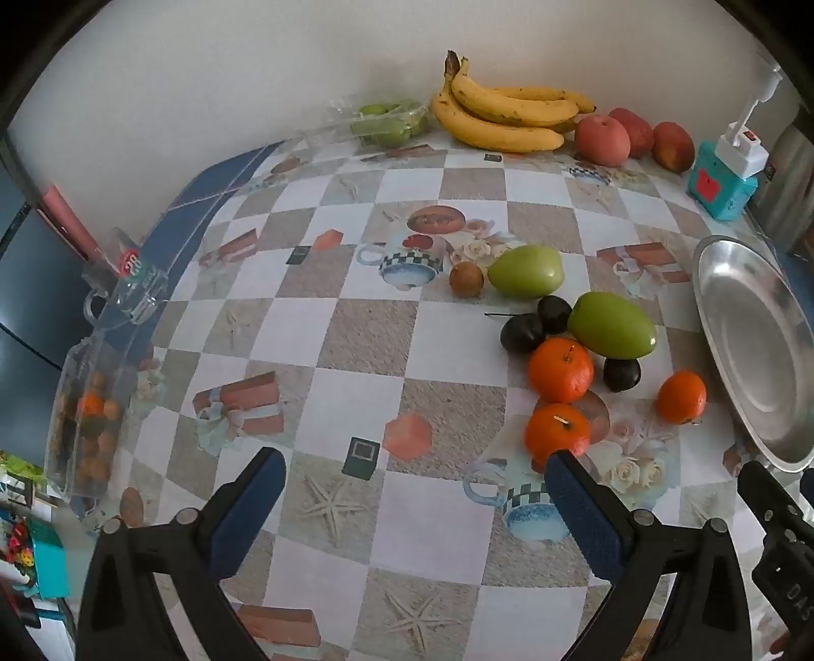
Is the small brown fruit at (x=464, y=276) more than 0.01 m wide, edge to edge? Yes.
